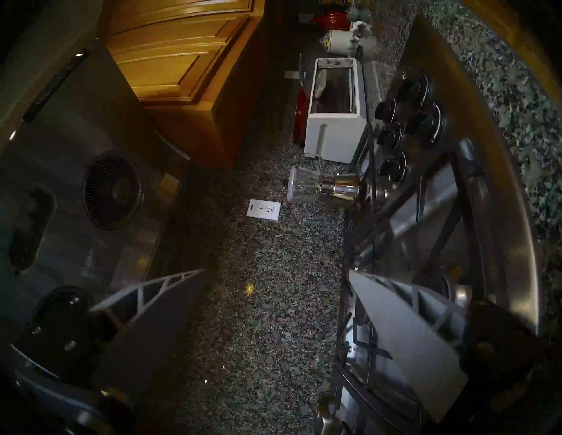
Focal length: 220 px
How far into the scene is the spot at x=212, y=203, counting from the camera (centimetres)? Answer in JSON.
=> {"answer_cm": 77.2}
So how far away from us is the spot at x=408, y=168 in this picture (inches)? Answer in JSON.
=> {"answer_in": 12.5}
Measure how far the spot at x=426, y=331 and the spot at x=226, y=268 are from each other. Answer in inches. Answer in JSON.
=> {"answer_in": 26.2}
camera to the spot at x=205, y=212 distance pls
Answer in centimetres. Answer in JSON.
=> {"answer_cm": 75.8}
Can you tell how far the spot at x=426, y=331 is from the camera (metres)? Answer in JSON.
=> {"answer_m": 0.054}
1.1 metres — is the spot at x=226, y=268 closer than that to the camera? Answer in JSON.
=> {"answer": true}
